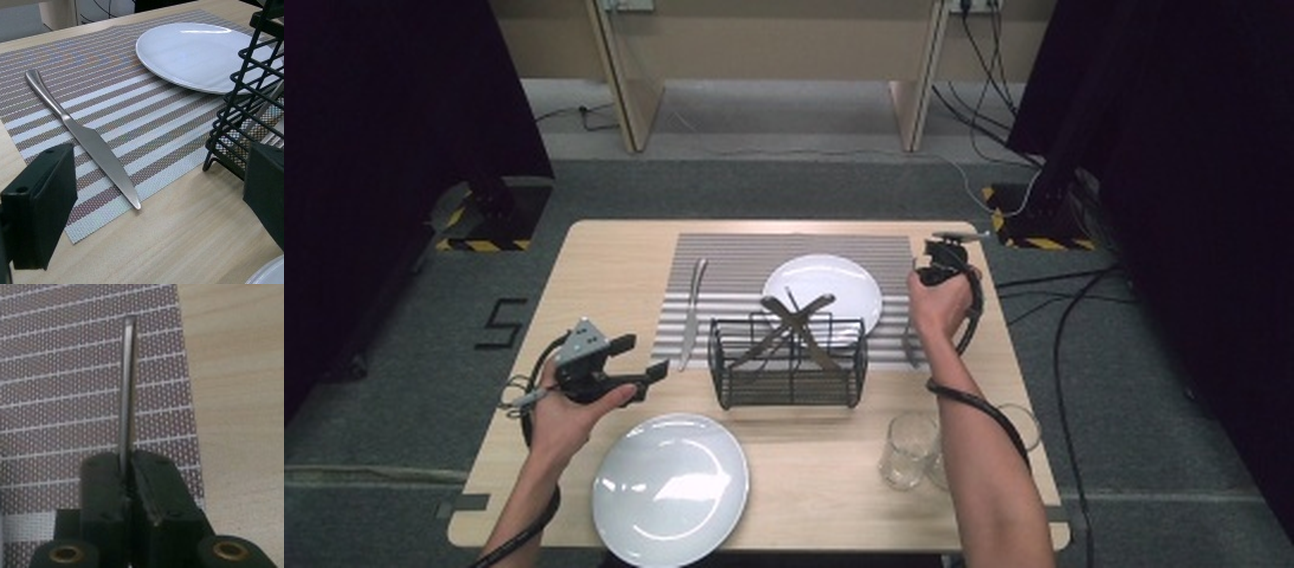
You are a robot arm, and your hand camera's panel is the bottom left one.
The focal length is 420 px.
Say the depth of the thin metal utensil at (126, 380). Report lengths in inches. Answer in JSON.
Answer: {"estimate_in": 3.8}
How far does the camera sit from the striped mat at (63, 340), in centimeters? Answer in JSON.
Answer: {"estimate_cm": 19.2}
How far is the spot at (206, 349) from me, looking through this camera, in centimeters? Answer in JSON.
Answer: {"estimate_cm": 17.9}
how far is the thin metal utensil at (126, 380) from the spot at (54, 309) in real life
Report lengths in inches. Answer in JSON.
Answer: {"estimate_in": 4.7}
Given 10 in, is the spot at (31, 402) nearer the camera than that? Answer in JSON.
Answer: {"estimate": true}
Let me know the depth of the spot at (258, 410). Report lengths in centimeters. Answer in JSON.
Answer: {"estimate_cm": 16.5}
